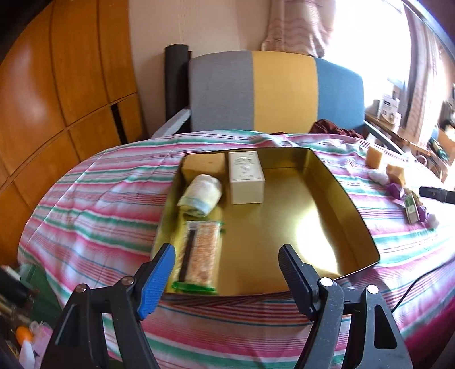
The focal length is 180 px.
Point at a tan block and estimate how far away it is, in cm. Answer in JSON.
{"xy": [205, 166], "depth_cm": 31.3}
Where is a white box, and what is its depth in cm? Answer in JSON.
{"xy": [246, 176], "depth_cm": 27.4}
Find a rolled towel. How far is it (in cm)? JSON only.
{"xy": [202, 193], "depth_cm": 26.9}
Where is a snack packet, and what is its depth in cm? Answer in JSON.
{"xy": [199, 253], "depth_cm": 20.9}
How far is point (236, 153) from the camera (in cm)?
33.0
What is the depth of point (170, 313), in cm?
16.9
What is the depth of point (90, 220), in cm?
29.2
